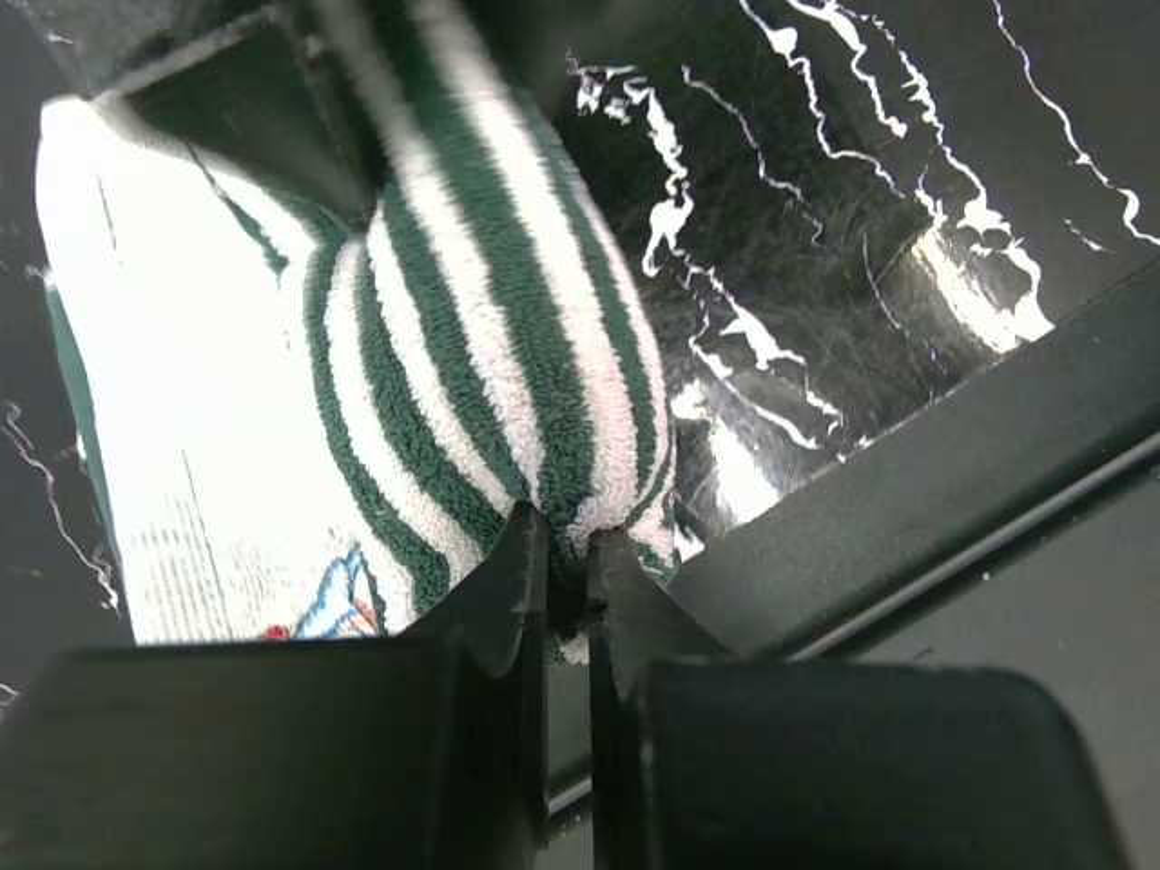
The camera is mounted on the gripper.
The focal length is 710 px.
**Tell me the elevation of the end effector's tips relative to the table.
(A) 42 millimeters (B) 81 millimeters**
A

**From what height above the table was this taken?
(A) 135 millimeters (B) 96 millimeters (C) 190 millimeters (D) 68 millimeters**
C

